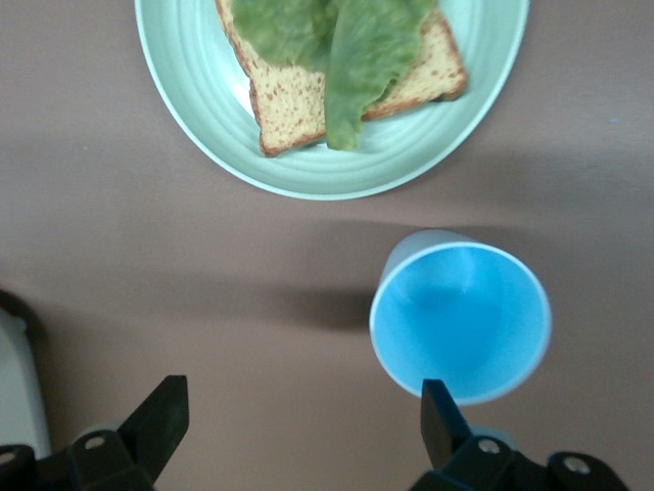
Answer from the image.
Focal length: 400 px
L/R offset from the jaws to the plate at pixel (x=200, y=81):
6 cm to the left
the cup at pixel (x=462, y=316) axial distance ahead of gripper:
8 cm
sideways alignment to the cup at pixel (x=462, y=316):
9 cm to the right
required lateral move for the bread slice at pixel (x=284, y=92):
left
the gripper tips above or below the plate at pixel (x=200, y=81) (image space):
below
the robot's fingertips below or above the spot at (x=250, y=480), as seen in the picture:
above
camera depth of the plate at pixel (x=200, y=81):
23 cm
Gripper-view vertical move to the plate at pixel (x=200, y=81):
up
